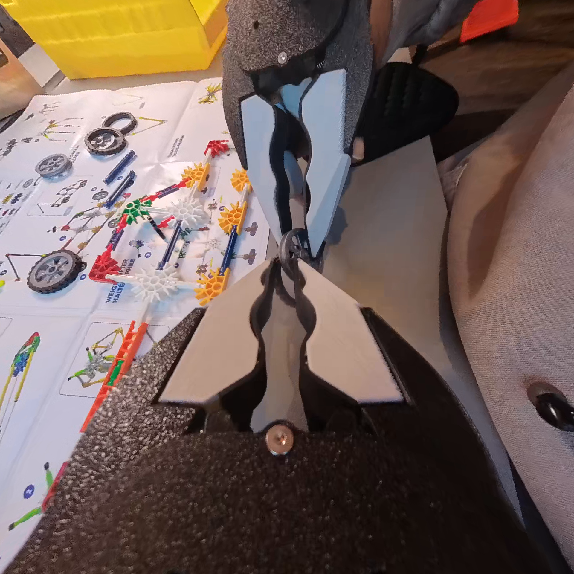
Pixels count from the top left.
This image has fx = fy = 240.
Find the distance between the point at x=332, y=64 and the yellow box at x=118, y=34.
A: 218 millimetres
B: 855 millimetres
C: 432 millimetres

C: 432 millimetres

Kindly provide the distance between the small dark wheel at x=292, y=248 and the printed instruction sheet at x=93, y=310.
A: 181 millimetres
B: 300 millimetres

A: 181 millimetres

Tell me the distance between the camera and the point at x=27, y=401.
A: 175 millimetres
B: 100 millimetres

A: 175 millimetres

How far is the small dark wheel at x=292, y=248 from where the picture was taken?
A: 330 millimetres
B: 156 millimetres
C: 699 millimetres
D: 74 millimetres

B: 156 millimetres

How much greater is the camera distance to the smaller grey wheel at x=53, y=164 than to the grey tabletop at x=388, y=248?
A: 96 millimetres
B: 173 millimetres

A: 96 millimetres

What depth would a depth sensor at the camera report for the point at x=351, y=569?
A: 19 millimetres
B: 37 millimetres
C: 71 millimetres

B: 37 millimetres

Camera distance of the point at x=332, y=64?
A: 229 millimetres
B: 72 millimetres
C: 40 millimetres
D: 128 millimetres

D: 128 millimetres

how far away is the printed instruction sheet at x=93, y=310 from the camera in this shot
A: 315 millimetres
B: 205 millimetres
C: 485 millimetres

B: 205 millimetres

